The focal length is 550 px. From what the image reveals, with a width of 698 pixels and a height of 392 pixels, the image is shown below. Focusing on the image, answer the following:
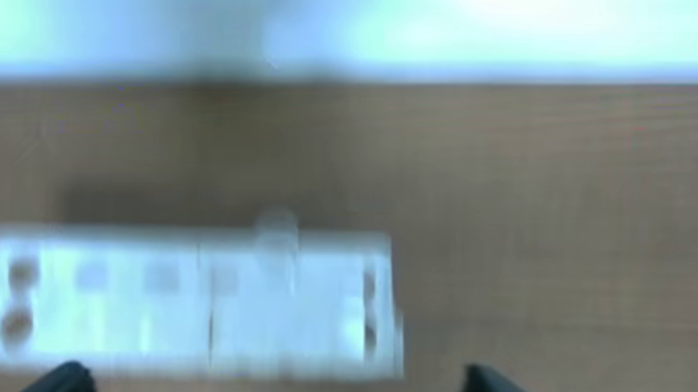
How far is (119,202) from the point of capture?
322 mm

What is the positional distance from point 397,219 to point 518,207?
0.258 ft

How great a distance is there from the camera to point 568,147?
381mm

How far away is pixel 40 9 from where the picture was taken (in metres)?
0.306

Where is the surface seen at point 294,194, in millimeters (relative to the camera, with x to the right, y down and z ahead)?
(-35, -1, 341)

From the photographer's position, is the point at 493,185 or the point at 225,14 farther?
the point at 493,185

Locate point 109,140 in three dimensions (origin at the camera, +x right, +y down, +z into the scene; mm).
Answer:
(-153, -36, 334)

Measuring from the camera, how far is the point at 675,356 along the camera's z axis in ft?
1.128

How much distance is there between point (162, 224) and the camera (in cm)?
32.1

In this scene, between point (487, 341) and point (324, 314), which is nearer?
point (324, 314)

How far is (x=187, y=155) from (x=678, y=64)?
34.3 centimetres

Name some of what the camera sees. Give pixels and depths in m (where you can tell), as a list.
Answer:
- tube (277, 231)
- rack (189, 299): 0.225 m

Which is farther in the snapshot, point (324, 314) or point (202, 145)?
point (202, 145)

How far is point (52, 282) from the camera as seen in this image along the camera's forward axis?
0.217 meters

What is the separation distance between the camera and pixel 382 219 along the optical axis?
1.131 feet

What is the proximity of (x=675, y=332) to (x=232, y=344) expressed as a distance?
27.3 cm

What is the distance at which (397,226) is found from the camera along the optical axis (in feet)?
1.131

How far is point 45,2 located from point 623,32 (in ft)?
1.167
